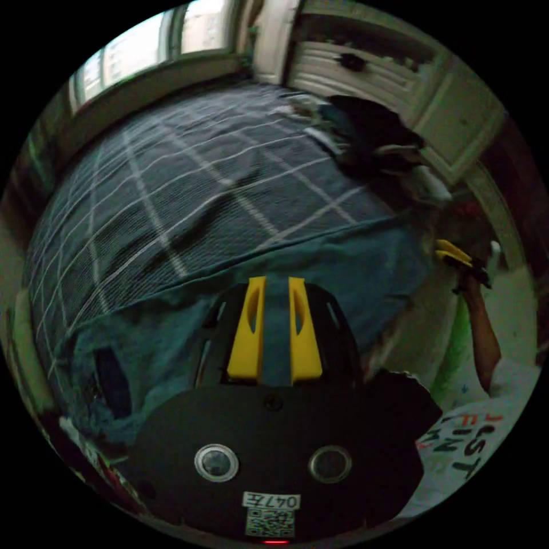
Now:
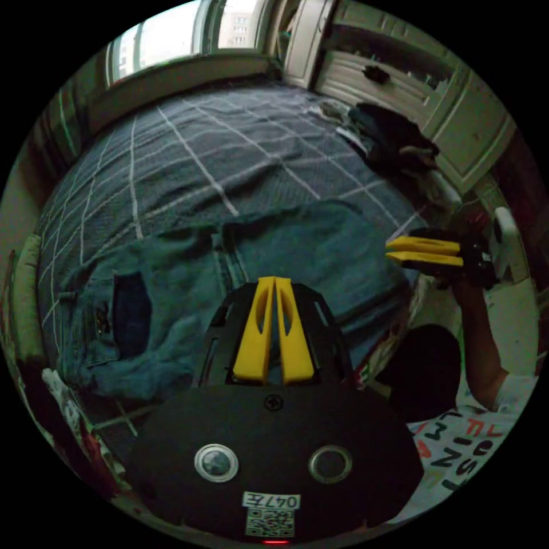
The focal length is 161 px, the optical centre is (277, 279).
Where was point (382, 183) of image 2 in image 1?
[357, 192]
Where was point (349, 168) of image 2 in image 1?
[318, 180]
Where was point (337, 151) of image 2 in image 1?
[305, 159]
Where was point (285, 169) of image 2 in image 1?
[236, 199]
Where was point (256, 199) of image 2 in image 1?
[203, 249]
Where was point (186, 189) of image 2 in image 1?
[137, 244]
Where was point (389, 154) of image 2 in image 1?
[365, 157]
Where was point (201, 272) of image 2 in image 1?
[158, 345]
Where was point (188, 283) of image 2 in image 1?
[150, 357]
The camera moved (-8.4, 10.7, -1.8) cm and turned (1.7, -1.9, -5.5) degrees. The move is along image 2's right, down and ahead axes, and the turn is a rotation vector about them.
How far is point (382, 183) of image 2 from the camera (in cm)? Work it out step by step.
Same point in image 1: (357, 192)
Lens distortion: too large to triangulate
Estimated depth ~ 44.4 cm
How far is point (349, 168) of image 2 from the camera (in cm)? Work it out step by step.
Same point in image 1: (318, 180)
Lens distortion: too large to triangulate
Estimated depth ~ 43.6 cm
